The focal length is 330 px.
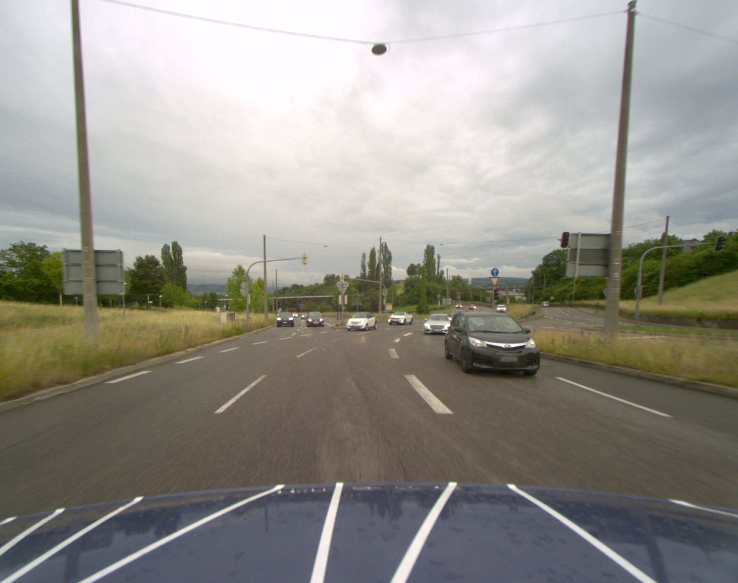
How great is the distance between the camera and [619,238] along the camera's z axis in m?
12.6

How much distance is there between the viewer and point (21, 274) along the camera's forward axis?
51243 millimetres

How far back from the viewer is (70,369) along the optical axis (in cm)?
755

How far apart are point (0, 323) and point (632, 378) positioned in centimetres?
2703

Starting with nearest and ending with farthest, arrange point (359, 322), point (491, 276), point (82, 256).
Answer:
point (82, 256)
point (491, 276)
point (359, 322)

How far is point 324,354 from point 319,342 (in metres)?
4.52

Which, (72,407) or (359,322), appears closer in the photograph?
(72,407)

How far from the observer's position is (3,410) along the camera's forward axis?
5028 mm

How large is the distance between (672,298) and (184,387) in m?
57.1

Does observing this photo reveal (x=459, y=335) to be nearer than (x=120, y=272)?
Yes

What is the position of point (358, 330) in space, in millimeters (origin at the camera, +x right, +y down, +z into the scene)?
(-1094, 3334, 27908)

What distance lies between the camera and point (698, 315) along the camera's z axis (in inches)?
1277

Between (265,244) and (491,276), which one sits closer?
(491,276)

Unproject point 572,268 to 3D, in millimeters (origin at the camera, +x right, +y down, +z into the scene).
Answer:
(7055, -751, 12605)

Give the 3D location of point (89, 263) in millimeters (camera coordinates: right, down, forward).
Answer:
(-9294, -932, 10347)

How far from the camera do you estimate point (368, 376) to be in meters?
8.46

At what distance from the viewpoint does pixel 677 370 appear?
8.40 m

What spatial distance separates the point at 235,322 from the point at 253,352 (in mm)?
13694

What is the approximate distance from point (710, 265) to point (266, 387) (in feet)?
221

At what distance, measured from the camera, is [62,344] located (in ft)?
29.4

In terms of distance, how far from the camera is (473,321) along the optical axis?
10234mm

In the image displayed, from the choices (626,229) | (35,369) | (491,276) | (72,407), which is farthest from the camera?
(491,276)

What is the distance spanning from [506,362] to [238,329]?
58.3 ft
